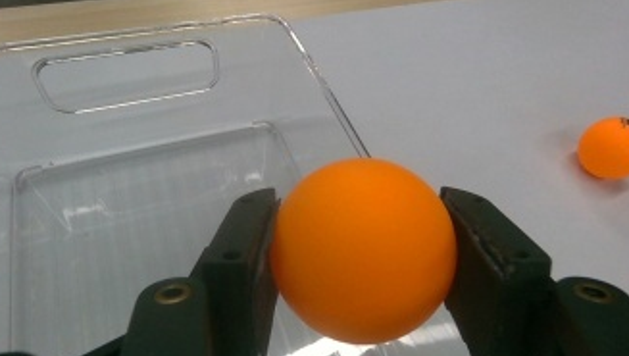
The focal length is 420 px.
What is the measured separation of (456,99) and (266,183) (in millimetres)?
164

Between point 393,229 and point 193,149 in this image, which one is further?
point 193,149

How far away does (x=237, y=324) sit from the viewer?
6.8cm

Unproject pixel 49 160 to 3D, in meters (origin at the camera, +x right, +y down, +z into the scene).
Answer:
(-0.152, -0.010, 0.240)

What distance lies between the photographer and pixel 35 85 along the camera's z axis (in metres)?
0.202

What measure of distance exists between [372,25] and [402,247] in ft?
1.069

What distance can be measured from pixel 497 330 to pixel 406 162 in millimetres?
214

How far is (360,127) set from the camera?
286mm

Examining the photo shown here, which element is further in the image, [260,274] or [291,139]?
[291,139]

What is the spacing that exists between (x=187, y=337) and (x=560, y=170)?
0.295m

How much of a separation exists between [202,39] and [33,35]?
0.725 ft

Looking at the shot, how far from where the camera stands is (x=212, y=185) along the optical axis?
0.804ft

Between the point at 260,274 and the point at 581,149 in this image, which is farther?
the point at 581,149

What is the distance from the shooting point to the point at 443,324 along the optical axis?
0.206 metres

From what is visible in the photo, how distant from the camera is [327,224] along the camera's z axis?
0.235ft

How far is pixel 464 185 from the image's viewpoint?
26.5 centimetres

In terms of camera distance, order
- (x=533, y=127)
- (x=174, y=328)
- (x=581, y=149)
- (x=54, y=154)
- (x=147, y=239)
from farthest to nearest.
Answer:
(x=533, y=127)
(x=581, y=149)
(x=54, y=154)
(x=147, y=239)
(x=174, y=328)

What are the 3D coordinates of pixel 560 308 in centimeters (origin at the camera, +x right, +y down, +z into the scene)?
(3.4, 1.8, 5.6)

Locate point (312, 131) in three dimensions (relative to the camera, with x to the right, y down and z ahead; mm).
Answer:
(-1, -30, 279)

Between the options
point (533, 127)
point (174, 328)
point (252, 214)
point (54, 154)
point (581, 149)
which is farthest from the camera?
point (533, 127)

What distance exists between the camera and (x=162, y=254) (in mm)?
216

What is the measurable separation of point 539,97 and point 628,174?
94 mm

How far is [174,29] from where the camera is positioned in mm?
204
